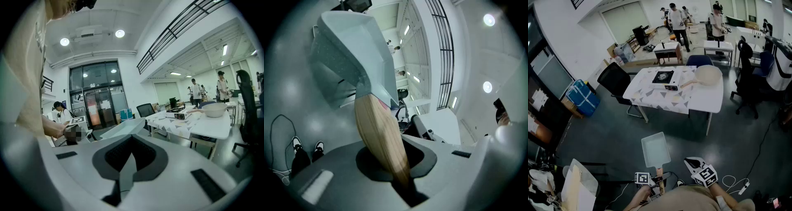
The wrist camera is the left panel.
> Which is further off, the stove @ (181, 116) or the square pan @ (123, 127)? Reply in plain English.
Looking at the stove @ (181, 116) and the square pan @ (123, 127), the one further back is the stove.
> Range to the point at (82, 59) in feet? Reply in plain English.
The distance from the camera to the point at (82, 59) comes out to 10.0 ft.
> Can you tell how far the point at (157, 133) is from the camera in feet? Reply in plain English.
The point at (157, 133) lies at roughly 6.4 ft from the camera.
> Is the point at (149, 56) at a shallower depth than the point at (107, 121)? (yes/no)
Yes
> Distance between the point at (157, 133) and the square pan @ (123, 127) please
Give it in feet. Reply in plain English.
A straight line from the point at (157, 133) to the square pan @ (123, 127) would be 6.6 ft long.
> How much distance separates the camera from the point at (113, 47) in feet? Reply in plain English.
Relative to the camera, the point at (113, 47) sits at a depth of 10.5 ft.
